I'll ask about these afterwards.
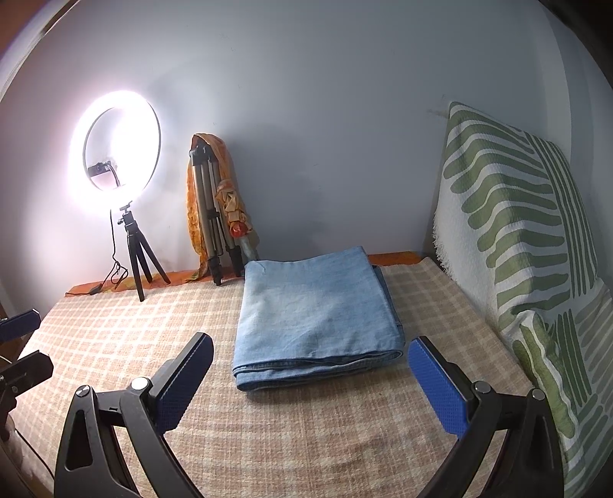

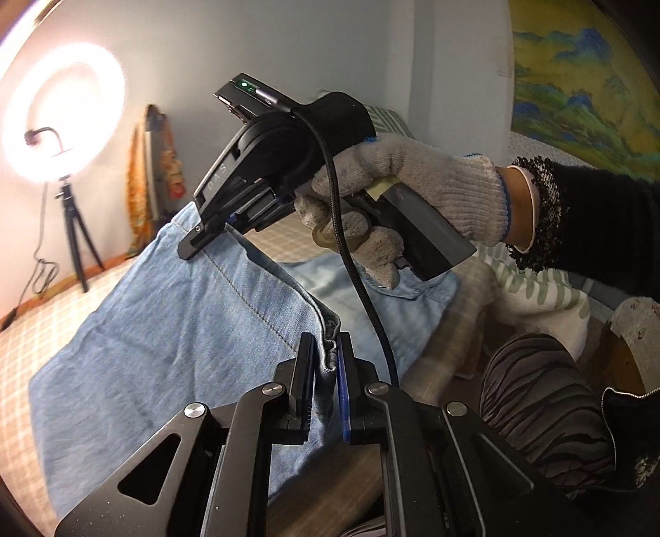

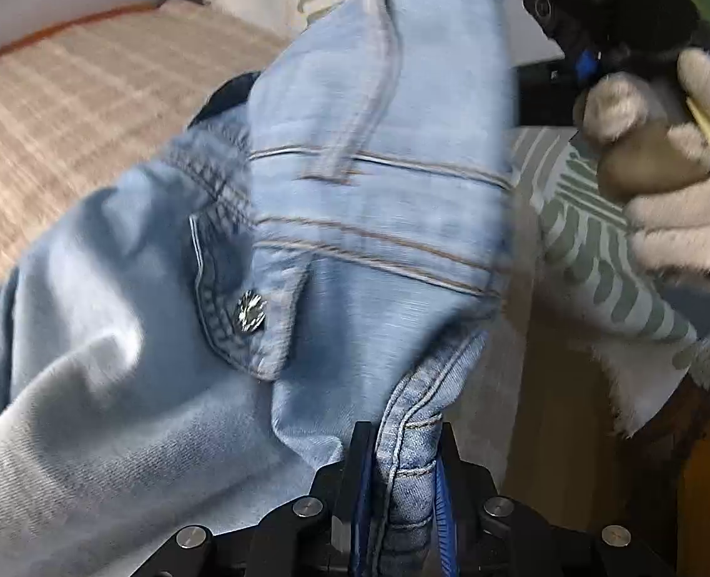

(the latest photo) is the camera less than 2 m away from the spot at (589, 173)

yes

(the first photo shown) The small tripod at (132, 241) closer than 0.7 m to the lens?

yes

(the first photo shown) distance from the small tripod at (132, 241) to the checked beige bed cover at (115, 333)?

about 0.204 m

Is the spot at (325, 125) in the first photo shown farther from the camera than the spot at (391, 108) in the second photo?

no

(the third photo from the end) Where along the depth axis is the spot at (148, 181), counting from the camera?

about 0.369 m

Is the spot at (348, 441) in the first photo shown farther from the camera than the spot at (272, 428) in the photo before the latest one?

yes

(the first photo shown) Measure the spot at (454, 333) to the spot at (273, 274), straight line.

about 0.358 m

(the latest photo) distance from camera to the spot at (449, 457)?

about 0.095 m

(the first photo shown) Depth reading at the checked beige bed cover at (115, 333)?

about 0.355 m

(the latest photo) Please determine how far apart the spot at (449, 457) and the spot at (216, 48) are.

about 0.438 m

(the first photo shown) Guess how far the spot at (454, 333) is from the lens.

about 0.340 m

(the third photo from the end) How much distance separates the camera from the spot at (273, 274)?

about 0.463 m

